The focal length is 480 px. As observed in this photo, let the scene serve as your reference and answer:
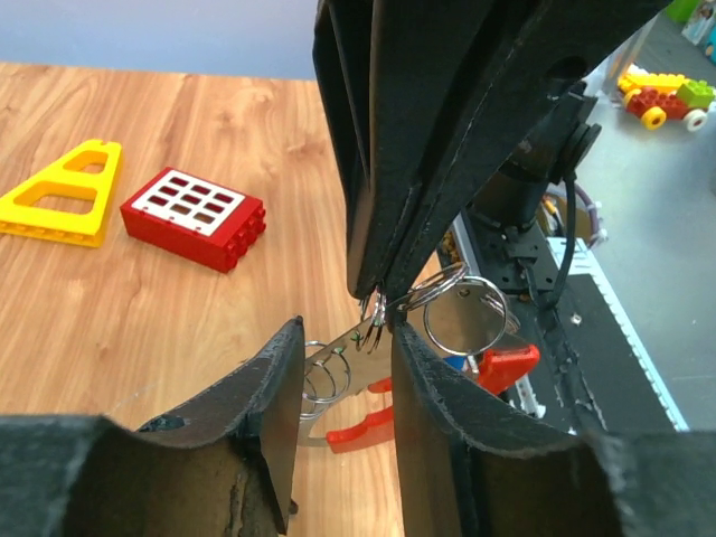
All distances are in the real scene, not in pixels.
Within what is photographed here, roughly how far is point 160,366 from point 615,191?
0.494 metres

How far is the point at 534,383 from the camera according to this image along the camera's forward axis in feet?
1.174

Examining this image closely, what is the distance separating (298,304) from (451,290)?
0.828 ft

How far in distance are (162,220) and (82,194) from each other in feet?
0.346

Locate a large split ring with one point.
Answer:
(427,323)

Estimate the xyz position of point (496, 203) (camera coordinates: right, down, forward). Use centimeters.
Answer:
(12.6, -5.9, 44.2)

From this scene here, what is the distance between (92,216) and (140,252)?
0.162 ft

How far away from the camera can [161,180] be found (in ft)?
1.344

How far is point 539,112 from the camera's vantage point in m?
0.100

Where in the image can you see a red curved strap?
(364, 432)

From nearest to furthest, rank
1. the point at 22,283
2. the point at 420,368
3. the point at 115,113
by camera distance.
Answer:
the point at 420,368 → the point at 22,283 → the point at 115,113

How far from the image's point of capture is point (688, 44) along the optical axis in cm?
321.6

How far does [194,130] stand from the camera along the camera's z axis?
52.2 cm

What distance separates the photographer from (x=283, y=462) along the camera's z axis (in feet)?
0.327

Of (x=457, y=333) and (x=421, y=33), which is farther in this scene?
(x=457, y=333)

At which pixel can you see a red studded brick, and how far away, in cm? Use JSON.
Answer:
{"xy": [195, 218], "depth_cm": 38.4}

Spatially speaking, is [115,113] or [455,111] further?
[115,113]

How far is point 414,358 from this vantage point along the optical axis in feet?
0.367

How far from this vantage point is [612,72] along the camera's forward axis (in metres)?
0.681

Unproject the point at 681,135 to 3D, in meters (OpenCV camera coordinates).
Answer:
(0.432, -0.177, 0.644)
